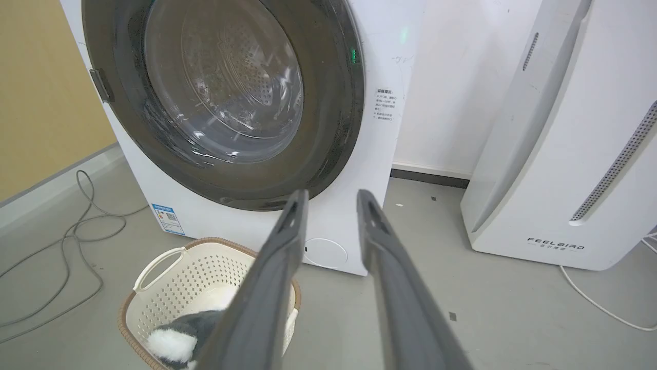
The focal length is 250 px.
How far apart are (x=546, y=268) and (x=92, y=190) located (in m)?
1.558

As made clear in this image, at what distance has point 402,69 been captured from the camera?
1.141 feet

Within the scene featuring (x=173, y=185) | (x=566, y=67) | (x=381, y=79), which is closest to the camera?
(x=381, y=79)

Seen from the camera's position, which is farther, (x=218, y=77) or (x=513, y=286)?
(x=513, y=286)

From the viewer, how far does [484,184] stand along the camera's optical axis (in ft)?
2.324

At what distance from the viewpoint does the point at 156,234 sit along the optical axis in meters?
0.776

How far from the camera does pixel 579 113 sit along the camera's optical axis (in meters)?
0.456

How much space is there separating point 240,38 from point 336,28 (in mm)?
195

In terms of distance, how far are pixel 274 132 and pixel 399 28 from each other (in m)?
0.276

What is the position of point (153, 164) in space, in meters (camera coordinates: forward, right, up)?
(0.581, -0.403, 0.041)

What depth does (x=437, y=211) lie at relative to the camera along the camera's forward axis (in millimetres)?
891

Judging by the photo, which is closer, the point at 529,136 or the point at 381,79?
the point at 381,79

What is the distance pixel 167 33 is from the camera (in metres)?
0.422

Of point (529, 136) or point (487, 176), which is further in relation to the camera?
point (487, 176)

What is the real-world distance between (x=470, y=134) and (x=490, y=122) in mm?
71

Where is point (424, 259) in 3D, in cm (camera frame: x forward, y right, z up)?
(72.4, 27.8, -22.2)

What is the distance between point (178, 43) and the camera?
0.434 meters

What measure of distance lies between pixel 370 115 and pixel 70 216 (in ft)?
3.500

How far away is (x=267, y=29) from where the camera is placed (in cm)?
38.8

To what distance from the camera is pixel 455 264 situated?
711 millimetres

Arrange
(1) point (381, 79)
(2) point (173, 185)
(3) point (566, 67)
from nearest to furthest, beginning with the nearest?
(1) point (381, 79)
(3) point (566, 67)
(2) point (173, 185)

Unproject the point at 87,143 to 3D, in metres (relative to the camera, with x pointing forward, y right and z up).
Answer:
(0.986, -0.965, 0.157)

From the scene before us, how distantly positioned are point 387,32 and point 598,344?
0.798 metres
